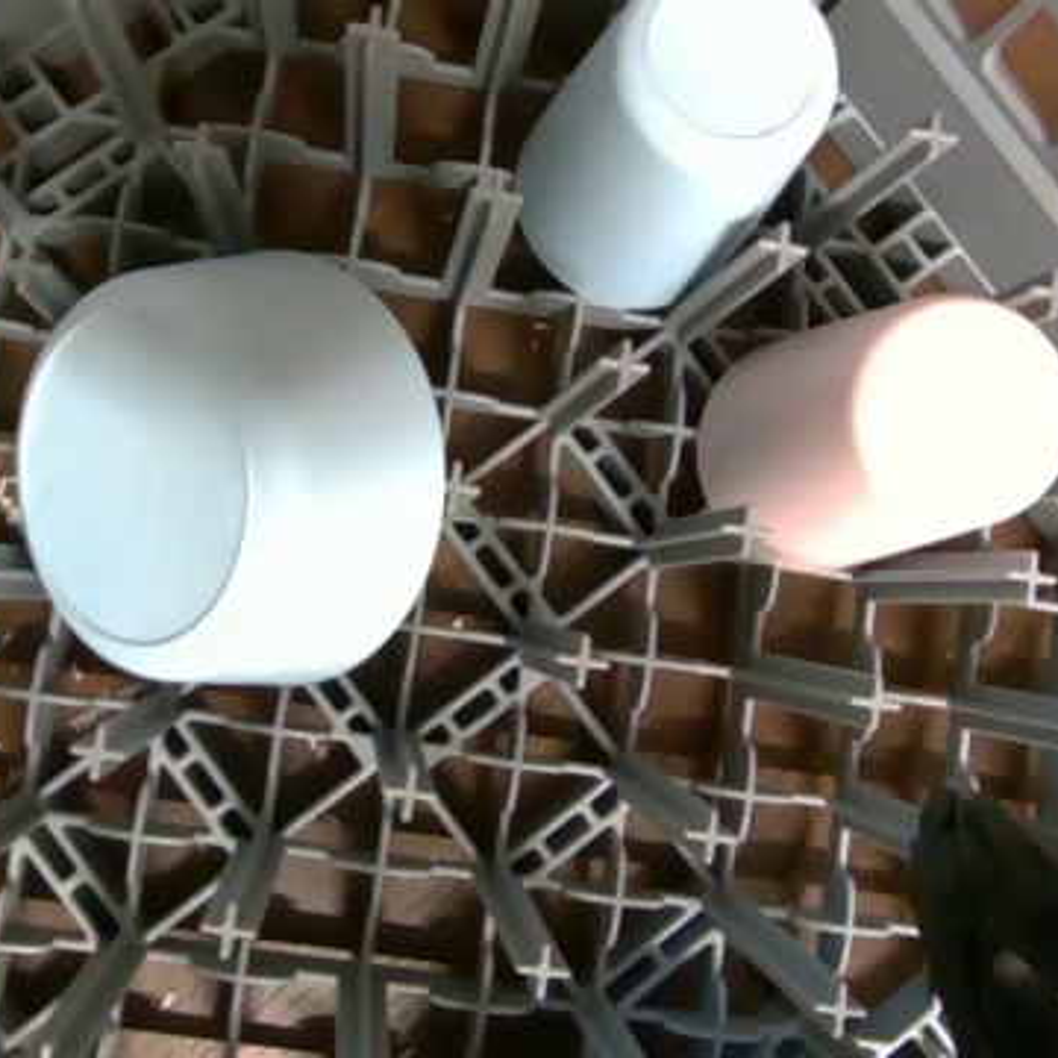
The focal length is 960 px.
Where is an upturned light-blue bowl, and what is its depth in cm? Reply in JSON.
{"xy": [224, 468], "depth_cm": 20.8}
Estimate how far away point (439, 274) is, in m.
0.329
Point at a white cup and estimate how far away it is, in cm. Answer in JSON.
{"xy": [886, 427], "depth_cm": 22.2}
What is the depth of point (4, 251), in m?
0.309
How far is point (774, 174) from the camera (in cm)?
24.8
